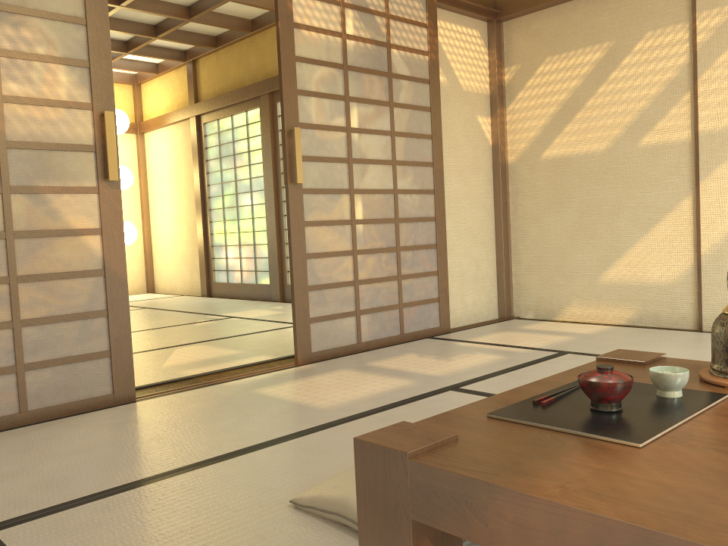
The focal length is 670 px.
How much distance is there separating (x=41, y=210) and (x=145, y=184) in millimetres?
6842

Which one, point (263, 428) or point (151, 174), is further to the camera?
point (151, 174)

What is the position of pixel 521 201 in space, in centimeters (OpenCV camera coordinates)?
(118, -53, 506)

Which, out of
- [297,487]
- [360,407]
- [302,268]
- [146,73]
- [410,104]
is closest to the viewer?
[297,487]

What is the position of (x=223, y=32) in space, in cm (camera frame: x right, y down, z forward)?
(-158, -271, 756)

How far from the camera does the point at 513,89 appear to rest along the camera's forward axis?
5026mm

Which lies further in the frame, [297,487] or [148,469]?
[148,469]

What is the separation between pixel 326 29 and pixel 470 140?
1521 mm

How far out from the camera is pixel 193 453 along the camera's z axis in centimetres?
223

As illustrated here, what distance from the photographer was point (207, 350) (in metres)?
4.29

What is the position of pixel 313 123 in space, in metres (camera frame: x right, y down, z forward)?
(-0.28, -0.84, 3.75)

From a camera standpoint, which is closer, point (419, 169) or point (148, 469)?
point (148, 469)

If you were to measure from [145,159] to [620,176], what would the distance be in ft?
22.4

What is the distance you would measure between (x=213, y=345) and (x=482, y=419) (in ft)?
11.2

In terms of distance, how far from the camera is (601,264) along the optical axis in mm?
4640

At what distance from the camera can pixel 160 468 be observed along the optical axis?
210 centimetres

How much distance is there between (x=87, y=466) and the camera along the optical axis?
2152 mm

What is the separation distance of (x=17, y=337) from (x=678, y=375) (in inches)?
96.0

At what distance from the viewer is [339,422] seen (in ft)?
8.26

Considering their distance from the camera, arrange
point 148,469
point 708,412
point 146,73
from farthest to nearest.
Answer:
1. point 146,73
2. point 148,469
3. point 708,412

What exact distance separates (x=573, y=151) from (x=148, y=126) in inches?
246

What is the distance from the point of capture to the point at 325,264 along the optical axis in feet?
12.6

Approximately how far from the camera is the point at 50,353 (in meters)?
2.79
